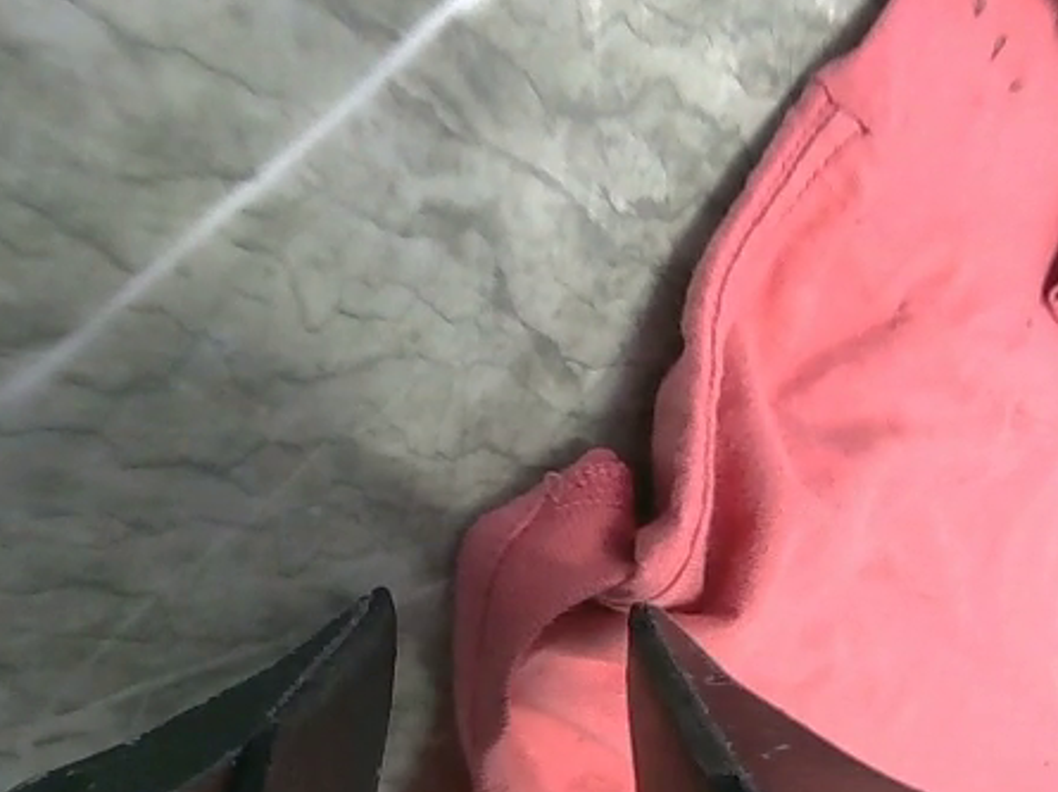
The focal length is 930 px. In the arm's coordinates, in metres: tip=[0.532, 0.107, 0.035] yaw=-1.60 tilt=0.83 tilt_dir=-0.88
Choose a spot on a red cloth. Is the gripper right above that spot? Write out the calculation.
Red cloth: at (926, 529)
Where the gripper would land: (458, 589)
Gap right in the picture ≈ 0.162 m
Gap up in the picture ≈ -0.031 m (measured in the arm's xy plane; from this camera angle, the point appears above the landing spot)
Picture right, in the arm's axes = (cos(yaw), sin(yaw)) = (cos(-1.60), sin(-1.60)) = (-0.029, -1.000)
Picture up, in the arm's axes = (-sin(yaw), cos(yaw)) = (1.000, -0.029)
Move = gap right · picture right + gap up · picture up = 0.162 · (-0.029, -1.000) + (-0.031) · (1.000, -0.029) = (-0.036, -0.161) m
Target = tip + move = (0.532, 0.107) + (-0.036, -0.161) = (0.496, -0.054) m
Distance to move = √((-0.036)² + (-0.161)²) = 0.165 m
Lined up (within 0.02 m)? 0.165 ≥ 0.02, so no
